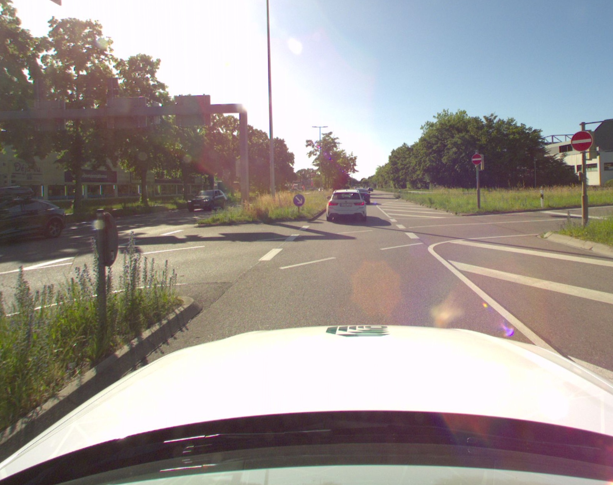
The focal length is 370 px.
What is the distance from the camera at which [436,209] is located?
2358cm

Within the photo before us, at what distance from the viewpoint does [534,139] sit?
49.8 metres

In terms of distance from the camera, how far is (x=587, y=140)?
9.63 metres

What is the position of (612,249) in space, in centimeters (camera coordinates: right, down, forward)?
(673, 20, 761)

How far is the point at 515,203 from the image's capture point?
19.1 meters

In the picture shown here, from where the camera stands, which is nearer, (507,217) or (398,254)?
(398,254)

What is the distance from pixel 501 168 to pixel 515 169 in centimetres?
319

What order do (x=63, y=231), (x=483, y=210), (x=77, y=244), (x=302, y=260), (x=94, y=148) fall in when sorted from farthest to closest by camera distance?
(x=94, y=148) > (x=483, y=210) > (x=63, y=231) > (x=77, y=244) > (x=302, y=260)

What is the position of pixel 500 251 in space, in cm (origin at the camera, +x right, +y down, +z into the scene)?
(451, 21, 833)

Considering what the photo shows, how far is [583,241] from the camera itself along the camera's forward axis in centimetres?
871

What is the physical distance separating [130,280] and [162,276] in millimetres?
682

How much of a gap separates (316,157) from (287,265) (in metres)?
56.5

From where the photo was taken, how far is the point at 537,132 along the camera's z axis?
1919 inches

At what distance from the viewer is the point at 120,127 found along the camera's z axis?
2066cm

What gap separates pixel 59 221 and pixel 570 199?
25225 mm

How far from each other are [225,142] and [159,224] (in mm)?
43727

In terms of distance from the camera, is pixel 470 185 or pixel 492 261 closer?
pixel 492 261

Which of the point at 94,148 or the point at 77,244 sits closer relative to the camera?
the point at 77,244

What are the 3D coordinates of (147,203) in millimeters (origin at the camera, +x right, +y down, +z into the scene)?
(-17087, -4433, 43105)

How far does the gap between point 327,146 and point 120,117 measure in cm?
4274

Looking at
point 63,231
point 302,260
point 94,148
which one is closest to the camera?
point 302,260

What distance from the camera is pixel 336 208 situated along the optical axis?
628 inches

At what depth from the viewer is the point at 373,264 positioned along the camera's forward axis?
24.3 ft
